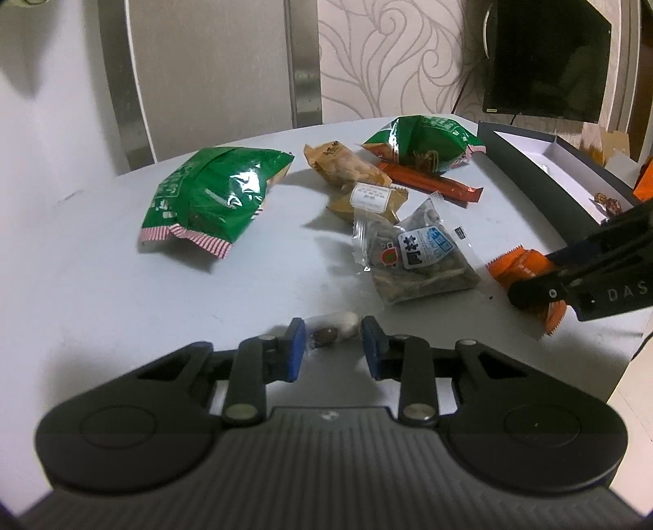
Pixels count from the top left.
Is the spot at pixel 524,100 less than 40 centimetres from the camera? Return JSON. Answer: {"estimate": false}
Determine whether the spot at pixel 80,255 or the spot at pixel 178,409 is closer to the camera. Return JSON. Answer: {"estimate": "spot at pixel 178,409"}
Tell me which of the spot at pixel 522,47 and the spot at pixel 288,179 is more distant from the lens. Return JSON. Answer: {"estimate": "spot at pixel 522,47"}
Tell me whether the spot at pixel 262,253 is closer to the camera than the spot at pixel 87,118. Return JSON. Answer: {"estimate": true}
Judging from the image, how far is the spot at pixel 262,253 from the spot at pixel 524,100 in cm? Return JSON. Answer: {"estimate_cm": 87.9}
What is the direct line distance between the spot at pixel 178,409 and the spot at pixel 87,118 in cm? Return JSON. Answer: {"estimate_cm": 62.4}
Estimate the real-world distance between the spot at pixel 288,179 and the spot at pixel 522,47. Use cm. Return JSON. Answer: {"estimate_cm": 77.5}
